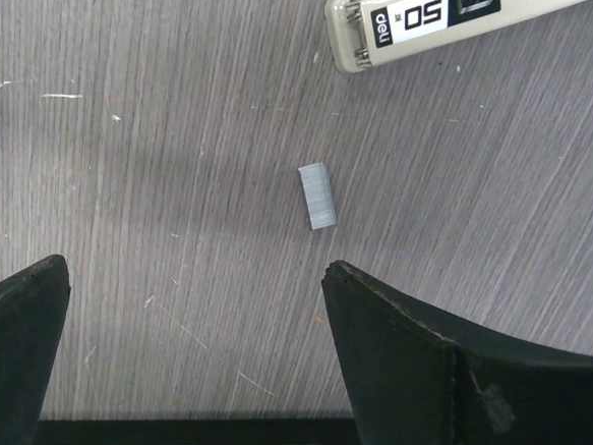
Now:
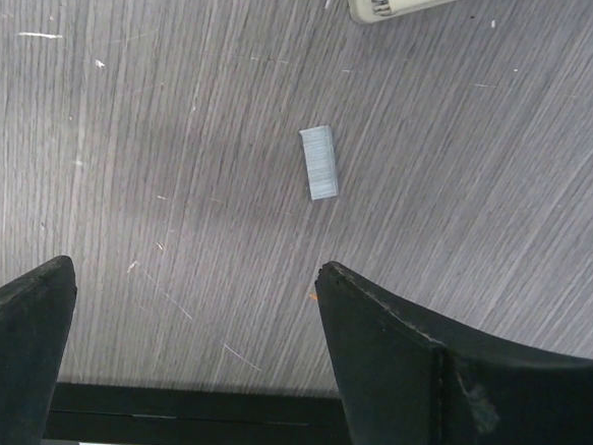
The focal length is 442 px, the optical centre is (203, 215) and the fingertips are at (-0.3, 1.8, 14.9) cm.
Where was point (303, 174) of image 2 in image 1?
[303, 206]
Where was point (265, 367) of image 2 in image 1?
[278, 391]
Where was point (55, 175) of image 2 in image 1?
[76, 220]
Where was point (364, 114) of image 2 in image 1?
[354, 150]
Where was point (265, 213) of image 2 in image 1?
[271, 244]
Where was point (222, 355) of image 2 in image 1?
[236, 383]
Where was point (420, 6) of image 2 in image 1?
[395, 58]
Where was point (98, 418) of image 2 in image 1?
out of view
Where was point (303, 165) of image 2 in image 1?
[303, 198]
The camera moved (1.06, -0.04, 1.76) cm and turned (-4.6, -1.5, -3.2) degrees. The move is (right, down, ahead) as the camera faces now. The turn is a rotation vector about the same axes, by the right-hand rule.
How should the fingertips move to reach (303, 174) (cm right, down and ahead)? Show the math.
In image 1: (303, 206)
Lens distortion: small
Without the rotation = (303, 206) rotated by (4.6, 1.5, 3.2) degrees = (317, 176)
Disparity in x = 317 - 303 = 14 px
Pixels from centre = 317 - 203 = 114 px
Depth = (focal length · move right - pixels from centre · move ahead) / disparity = (442 · 1.06 - 114 · 1.76) / 14 = (468.52 - 200.64) / 14 = 267.88 / 14 = 19.1 cm
Right of the camera = (x - centre x) · depth / focal length = (303 - 203) · 19.1 / 442 = 4.3 cm
Down from the camera = (y - centre y) · depth / focal length = (174 - 215) · 19.1 / 442 = -1.8 cm
From the fingertips = (right, down, depth) - fingertips = (4.3, -1.8, 19.1) - (-0.3, 1.8, 14.9) = (4.6, -3.6, 4.2) cm
If I closed now, would that point be between the fingertips? no
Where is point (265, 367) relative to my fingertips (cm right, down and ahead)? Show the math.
In image 1: (278, 391)
Lens distortion: small
Without the rotation = (278, 391) rotated by (4.6, 1.5, 3.2) degrees = (279, 356)
Disparity in x = 279 - 265 = 14 px
Pixels from centre = 279 - 203 = 76 px
Depth = (focal length · move right - pixels from centre · move ahead) / disparity = (442 · 1.06 - 76 · 1.76) / 14 = (468.52 - 133.76) / 14 = 334.76 / 14 = 23.9 cm
Right of the camera = (x - centre x) · depth / focal length = (265 - 203) · 23.9 / 442 = 3.4 cm
Down from the camera = (y - centre y) · depth / focal length = (367 - 215) · 23.9 / 442 = 8.2 cm
From the fingertips = (right, down, depth) - fingertips = (3.4, 8.2, 23.9) - (-0.3, 1.8, 14.9) = (3.7, 6.4, 9.0) cm
If I closed now, would that point be between the fingertips? no
